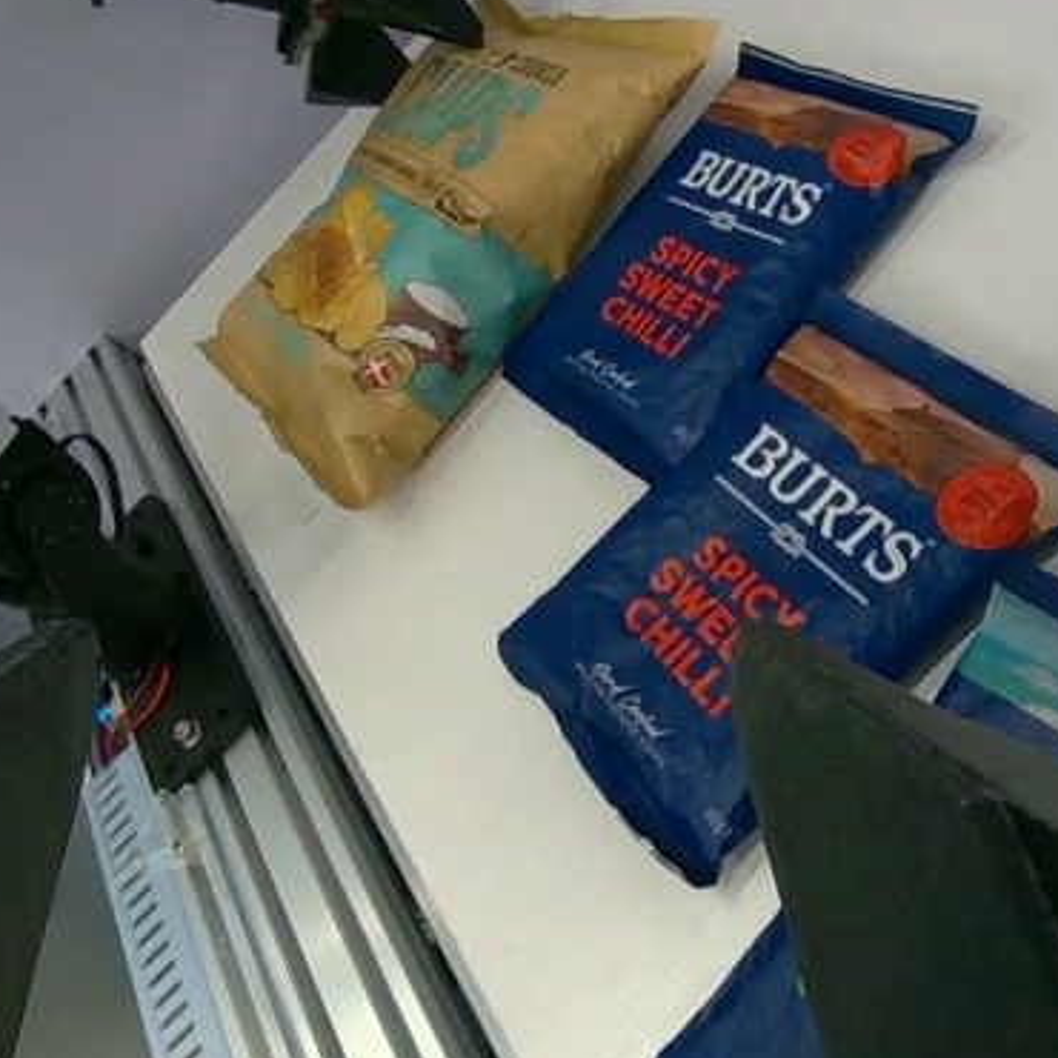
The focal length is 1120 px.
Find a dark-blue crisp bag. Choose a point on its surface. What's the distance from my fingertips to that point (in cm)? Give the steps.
Where the fingertips would meet: pixel (409, 638), depth ≈ 14.9 cm
Dark-blue crisp bag: pixel (853, 501), depth ≈ 37.7 cm
Forward = object depth - fingertip depth = 37.7 - 14.9 = 22.8 cm
Right of the fingertips ≈ 14.7 cm
Down from the fingertips ≈ -1.6 cm
Total distance = √(forward² + right² + down²) = √(22.8² + 14.7² + (-1.6)²) = 27.2 cm
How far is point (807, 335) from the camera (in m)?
0.420
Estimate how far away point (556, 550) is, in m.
0.478
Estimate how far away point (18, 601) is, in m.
0.563
